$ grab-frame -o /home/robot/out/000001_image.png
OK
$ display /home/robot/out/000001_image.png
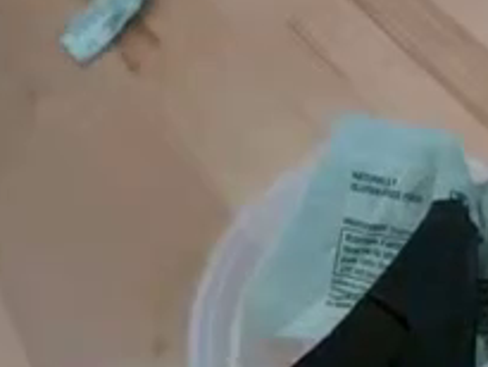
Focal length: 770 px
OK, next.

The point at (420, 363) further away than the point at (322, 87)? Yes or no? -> no
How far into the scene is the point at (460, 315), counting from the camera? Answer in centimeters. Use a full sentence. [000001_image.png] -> The range from the camera to the point at (460, 315) is 7.0 cm.
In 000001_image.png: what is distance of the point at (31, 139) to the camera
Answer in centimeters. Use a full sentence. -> Judging by eye, the point at (31, 139) is 36.9 cm from the camera.
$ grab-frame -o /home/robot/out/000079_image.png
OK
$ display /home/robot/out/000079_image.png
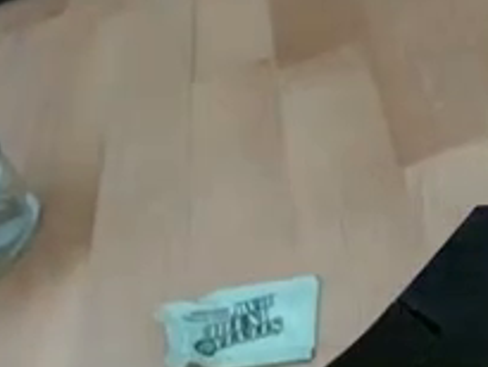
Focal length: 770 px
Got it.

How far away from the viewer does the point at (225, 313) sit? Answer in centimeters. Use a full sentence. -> Measured from the camera, the point at (225, 313) is 29.9 cm away.
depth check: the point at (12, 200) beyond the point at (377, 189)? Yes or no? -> yes
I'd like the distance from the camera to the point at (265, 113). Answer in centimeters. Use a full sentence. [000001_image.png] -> Along the camera's viewing axis, the point at (265, 113) is 31.5 cm out.
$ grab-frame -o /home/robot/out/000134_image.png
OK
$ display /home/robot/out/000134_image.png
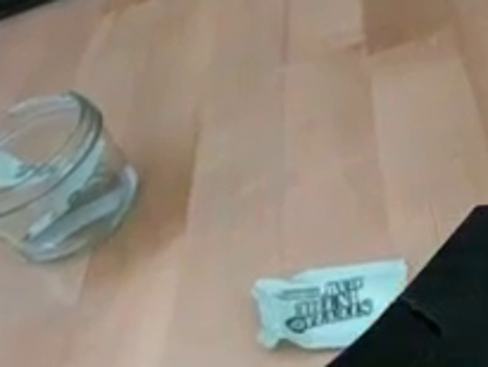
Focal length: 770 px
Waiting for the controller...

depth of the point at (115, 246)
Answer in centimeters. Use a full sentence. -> The estimated depth of the point at (115, 246) from the camera is 37.5 cm.
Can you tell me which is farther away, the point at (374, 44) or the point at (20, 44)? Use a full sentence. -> Looking at the point at (374, 44) and the point at (20, 44), the one further back is the point at (20, 44).
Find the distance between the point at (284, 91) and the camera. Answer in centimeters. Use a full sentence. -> Relative to the camera, the point at (284, 91) sits at a depth of 40.3 cm.
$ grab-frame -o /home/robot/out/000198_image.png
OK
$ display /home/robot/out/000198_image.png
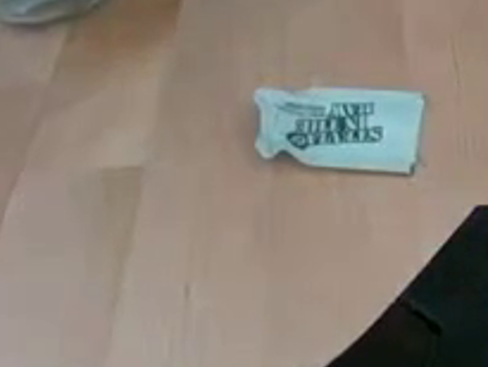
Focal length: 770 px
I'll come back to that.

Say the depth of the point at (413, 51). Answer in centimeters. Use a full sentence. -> From the lens, the point at (413, 51) is about 28.0 cm away.
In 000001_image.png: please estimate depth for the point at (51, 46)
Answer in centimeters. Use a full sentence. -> The picture puts the point at (51, 46) at a depth of 39.0 cm.
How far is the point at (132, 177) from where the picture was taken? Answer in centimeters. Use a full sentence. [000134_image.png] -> The point at (132, 177) lies at roughly 39.0 cm from the camera.
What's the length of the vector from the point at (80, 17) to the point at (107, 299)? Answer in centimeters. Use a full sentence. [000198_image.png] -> The actual distance between the point at (80, 17) and the point at (107, 299) is close to 14.2 cm.
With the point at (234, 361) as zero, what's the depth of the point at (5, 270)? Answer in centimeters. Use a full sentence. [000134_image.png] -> Along the optical axis, the point at (5, 270) is offset behind the point at (234, 361) by 10.3 cm.
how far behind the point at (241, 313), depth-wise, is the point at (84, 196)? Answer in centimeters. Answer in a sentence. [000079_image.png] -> The depth of the point at (84, 196) minus the depth of the point at (241, 313) comes out to 9.4 cm.
